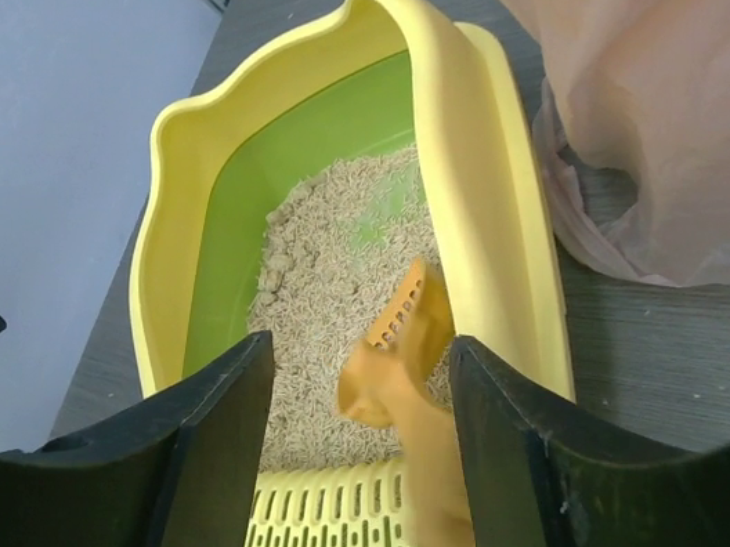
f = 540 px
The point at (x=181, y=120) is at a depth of 409 mm.
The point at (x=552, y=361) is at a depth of 240 mm.
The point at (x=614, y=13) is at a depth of 159 mm.
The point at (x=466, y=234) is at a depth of 240 mm.
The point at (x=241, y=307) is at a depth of 466 mm.
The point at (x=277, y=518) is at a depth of 281 mm.
